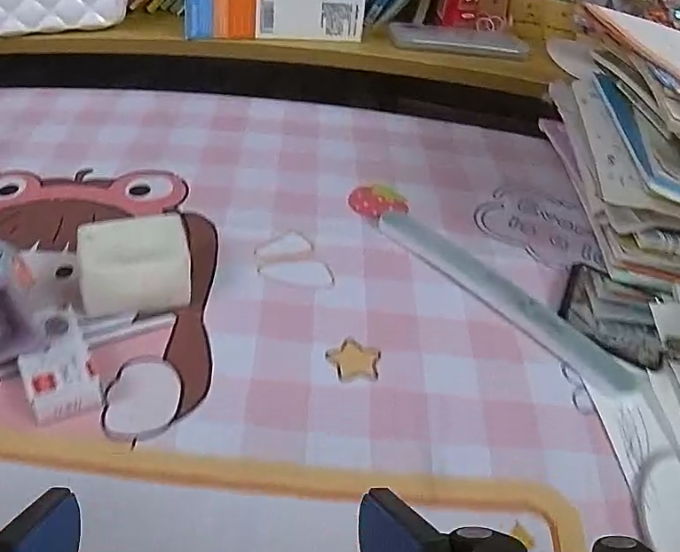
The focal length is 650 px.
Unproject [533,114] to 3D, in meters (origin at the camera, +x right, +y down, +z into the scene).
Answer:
(0.171, -0.141, 0.551)

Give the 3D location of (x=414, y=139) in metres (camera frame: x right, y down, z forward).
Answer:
(0.059, -0.104, 0.502)

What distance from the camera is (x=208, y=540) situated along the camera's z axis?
226 mm

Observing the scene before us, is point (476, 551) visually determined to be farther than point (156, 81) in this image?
No

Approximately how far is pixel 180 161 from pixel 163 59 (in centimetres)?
15.4

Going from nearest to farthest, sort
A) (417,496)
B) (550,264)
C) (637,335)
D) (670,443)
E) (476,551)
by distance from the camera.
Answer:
(476,551), (417,496), (670,443), (637,335), (550,264)

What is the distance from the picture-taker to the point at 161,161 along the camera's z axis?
434 millimetres

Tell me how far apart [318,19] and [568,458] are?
1.316ft

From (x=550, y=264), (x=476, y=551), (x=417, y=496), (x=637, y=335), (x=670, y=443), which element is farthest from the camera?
(x=550, y=264)

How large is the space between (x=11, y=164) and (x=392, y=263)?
26.7 centimetres

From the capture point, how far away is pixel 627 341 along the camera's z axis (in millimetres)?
343

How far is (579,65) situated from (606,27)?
16.4 cm

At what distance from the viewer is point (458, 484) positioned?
26.1 centimetres

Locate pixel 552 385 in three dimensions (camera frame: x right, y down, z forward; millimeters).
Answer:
(106, 51, 314)

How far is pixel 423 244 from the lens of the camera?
37.8 cm

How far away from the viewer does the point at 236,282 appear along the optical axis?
34.2 centimetres

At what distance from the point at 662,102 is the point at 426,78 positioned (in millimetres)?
262

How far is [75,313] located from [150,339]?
3.8 cm

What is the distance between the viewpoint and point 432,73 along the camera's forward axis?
0.537m

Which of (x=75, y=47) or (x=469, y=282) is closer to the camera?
(x=469, y=282)

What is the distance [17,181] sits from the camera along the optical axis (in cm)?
39.9

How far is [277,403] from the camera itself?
0.927 ft

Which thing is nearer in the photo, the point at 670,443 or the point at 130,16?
the point at 670,443
